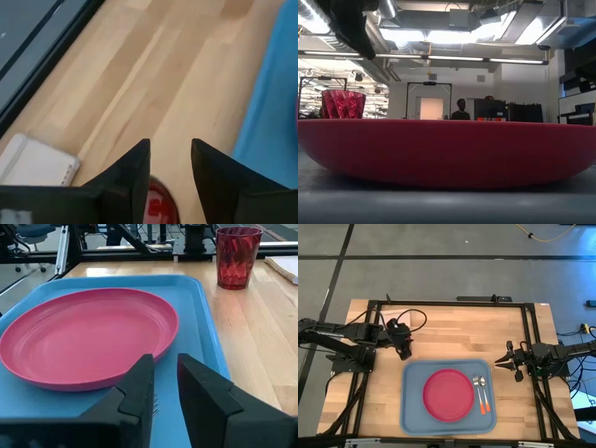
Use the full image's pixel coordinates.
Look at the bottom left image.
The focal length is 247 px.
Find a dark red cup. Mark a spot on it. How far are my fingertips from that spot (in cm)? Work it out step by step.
Where the fingertips would meet: pixel (171, 365), depth ≈ 10.9 cm
Dark red cup: pixel (237, 256), depth ≈ 47.9 cm
Forward = object depth − fingertip depth = 47.9 − 10.9 = 37.0 cm
Right of the fingertips ≈ 16.6 cm
Down from the fingertips ≈ -14.9 cm
Distance = √(forward² + right² + down²) = √(37.0² + 16.6² + (-14.9)²) = 43.2 cm
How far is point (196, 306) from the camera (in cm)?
44.5
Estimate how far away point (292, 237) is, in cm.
339.1
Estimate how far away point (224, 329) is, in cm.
39.1
